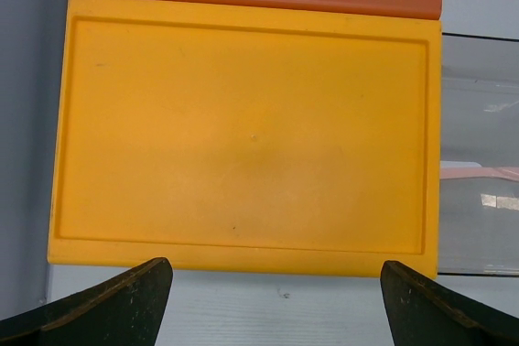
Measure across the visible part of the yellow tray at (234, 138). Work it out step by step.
Physical size ≈ 22.8 cm
Edges: (58, 129), (439, 146)
Apparent size = sqrt((439 - 58)^2 + (146 - 129)^2) = 381 px
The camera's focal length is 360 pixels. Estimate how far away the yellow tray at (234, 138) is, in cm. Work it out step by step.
Distance from the camera = focal length * physical size / apparent size = 360 * 22.8 / 381 = 21.5 cm
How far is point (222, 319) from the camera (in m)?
0.44
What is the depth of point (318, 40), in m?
0.22
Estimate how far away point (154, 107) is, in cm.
21.4
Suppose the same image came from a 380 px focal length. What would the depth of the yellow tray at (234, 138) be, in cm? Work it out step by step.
Distance from the camera = focal length * physical size / apparent size = 380 * 22.8 / 381 = 22.7 cm
